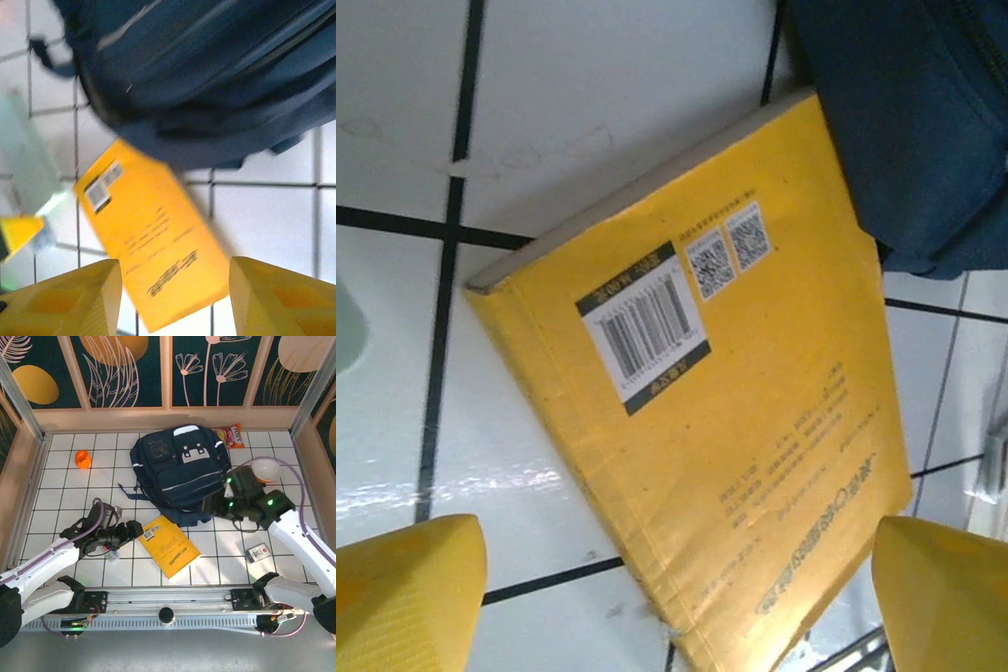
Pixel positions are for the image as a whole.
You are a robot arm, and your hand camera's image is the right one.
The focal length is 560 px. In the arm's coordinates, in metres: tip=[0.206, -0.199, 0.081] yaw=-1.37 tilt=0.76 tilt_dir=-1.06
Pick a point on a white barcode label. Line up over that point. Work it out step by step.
White barcode label: pixel (640, 333)
Where the gripper would land: (492, 419)
Offset right in the image ≈ 0.038 m
Offset up in the image ≈ 0.020 m
Image right, in the arm's axes = (cos(yaw), sin(yaw)) = (cos(-1.37), sin(-1.37)) = (0.199, -0.980)
Image up, in the arm's axes = (-sin(yaw), cos(yaw)) = (0.980, 0.199)
Move = offset right × image right + offset up × image up = 0.038 × (0.199, -0.980) + 0.020 × (0.980, 0.199) = (0.027, -0.033) m
Goal = tip + move = (0.206, -0.199) + (0.027, -0.033) = (0.233, -0.232) m
Length of the move = √(0.027² + (-0.033)²) = 0.043 m
Lined up to begin with (within 0.02 m)? 0.043 ≥ 0.02, so no
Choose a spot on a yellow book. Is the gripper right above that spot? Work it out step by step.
Yellow book: pixel (699, 420)
Where the gripper would land: (492, 419)
Offset right in the image ≈ 0.061 m
Offset up in the image ≈ -0.012 m
Image right, in the arm's axes = (cos(yaw), sin(yaw)) = (cos(-1.37), sin(-1.37)) = (0.199, -0.980)
Image up, in the arm's axes = (-sin(yaw), cos(yaw)) = (0.980, 0.199)
Move = offset right × image right + offset up × image up = 0.061 × (0.199, -0.980) + (-0.012) × (0.980, 0.199) = (0.000, -0.062) m
Goal = tip + move = (0.206, -0.199) + (0.000, -0.062) = (0.206, -0.261) m
Length of the move = √(0.000² + (-0.062)²) = 0.062 m
Lined up (within 0.02 m)? 0.062 ≥ 0.02, so no
